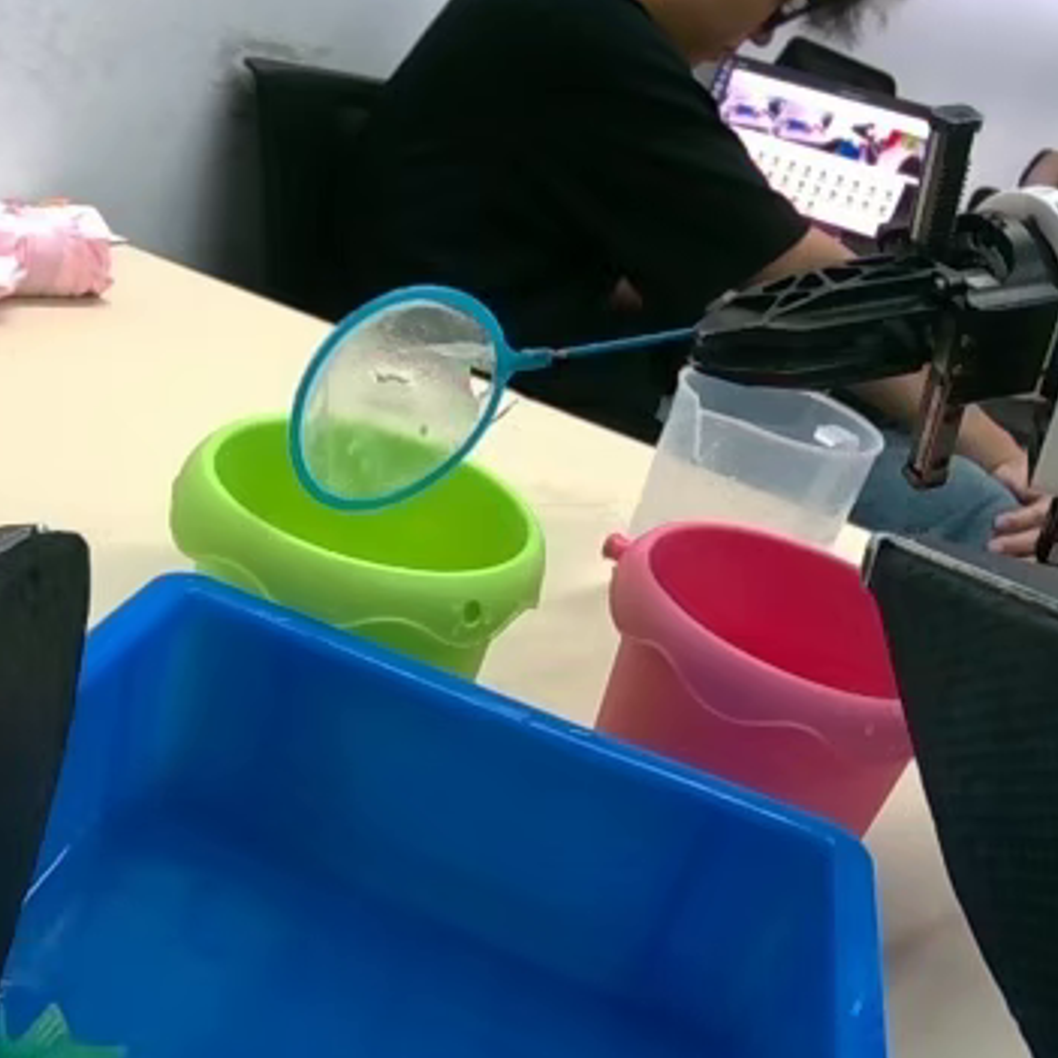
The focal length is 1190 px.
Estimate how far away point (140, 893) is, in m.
0.310
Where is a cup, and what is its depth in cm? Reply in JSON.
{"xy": [426, 577], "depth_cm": 33.7}
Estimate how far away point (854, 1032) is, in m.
0.234
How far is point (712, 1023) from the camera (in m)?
0.305
